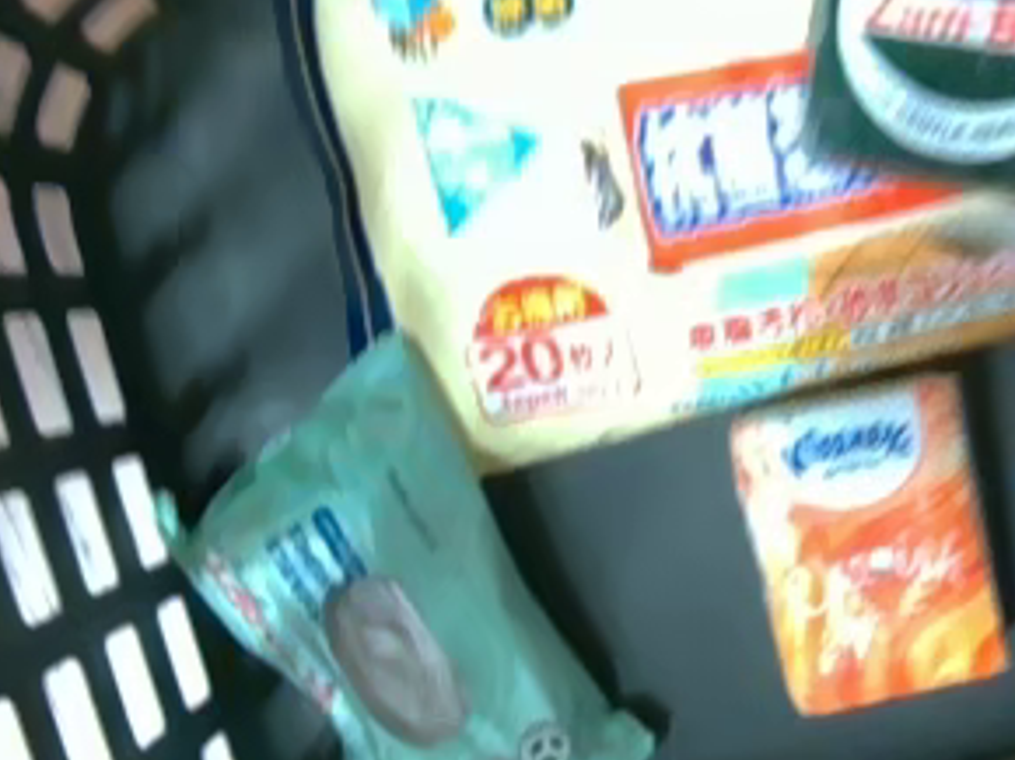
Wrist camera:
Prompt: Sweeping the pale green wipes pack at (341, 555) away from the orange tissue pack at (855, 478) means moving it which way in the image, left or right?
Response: left

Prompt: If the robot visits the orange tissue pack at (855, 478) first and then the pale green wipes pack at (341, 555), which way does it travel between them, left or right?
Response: left

